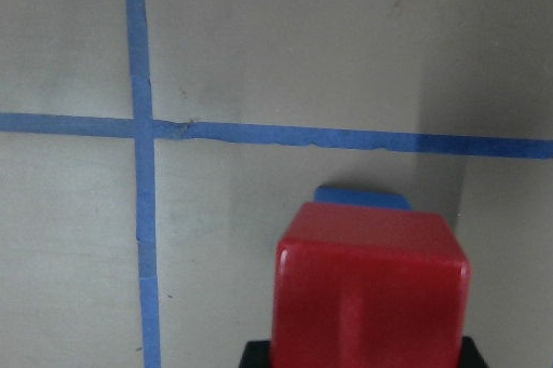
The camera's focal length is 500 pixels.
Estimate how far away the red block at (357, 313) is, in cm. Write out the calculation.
Real size ~ 4.8 cm
Edge pixels: (274, 304), (462, 326)
Apparent size = sqrt((462 - 274)**2 + (326 - 304)**2) = 189 px
Distance = focal length * real size / apparent size = 500 * 4.8 / 189 = 12.7 cm
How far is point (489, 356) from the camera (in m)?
0.29
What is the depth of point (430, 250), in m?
0.13
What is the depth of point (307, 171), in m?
0.26
